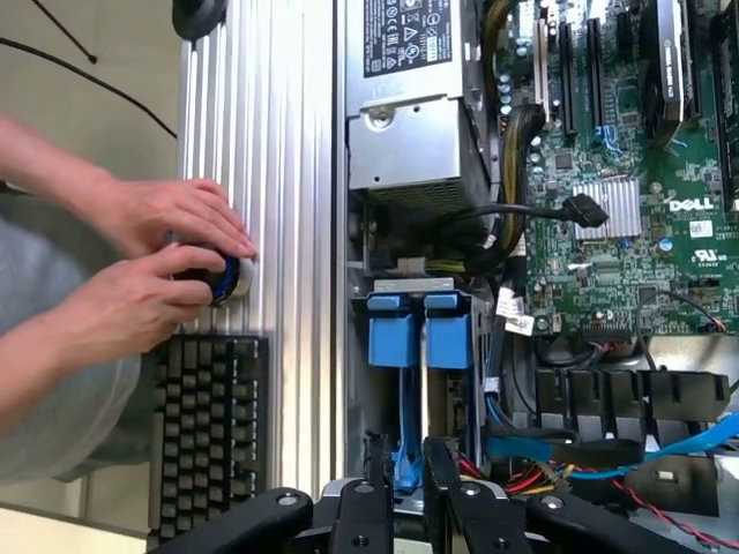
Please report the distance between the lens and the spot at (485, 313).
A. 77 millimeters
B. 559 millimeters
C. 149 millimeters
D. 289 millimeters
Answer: D. 289 millimeters
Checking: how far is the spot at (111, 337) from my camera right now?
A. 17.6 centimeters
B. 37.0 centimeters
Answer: B. 37.0 centimeters
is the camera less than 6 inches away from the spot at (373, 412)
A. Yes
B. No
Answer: B. No
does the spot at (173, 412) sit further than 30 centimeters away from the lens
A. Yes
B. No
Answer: A. Yes
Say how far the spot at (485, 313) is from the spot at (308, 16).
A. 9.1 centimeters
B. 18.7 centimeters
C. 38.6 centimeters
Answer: C. 38.6 centimeters
